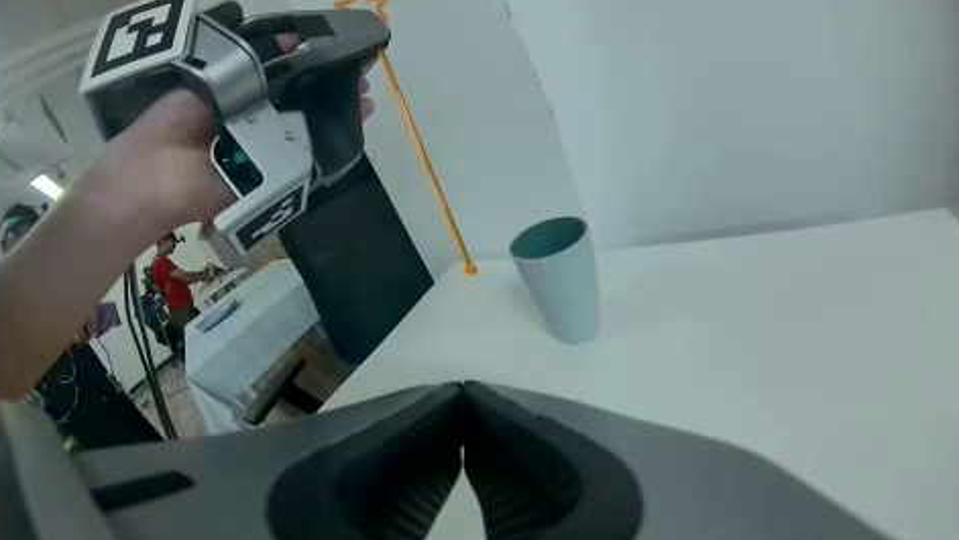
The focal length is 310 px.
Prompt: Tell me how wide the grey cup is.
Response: ~6.5 cm

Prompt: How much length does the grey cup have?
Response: ~13.1 cm

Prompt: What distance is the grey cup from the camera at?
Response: ~27.2 cm

